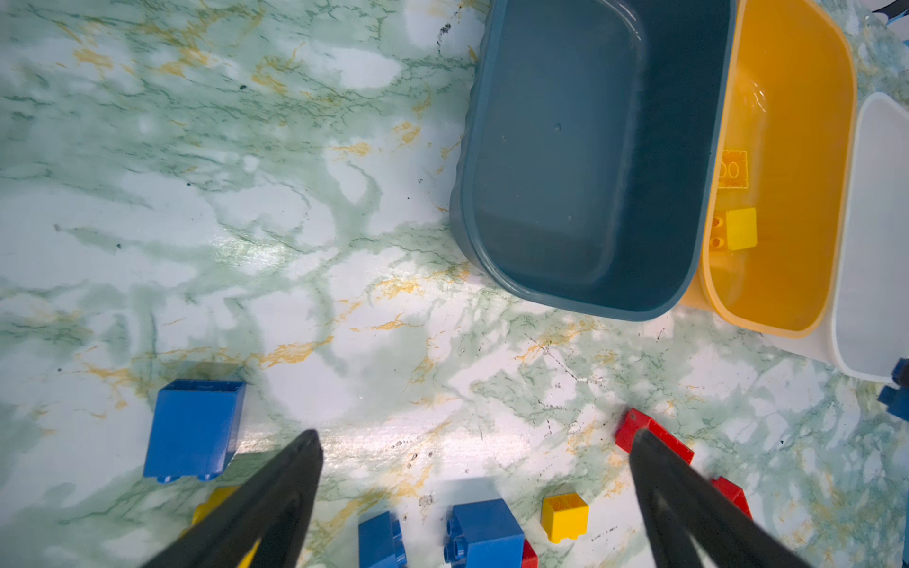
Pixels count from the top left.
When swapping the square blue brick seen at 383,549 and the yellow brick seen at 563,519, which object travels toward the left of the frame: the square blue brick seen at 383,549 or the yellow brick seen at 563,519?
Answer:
the yellow brick
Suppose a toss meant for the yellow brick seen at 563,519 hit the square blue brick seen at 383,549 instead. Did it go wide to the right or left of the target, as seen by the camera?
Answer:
left
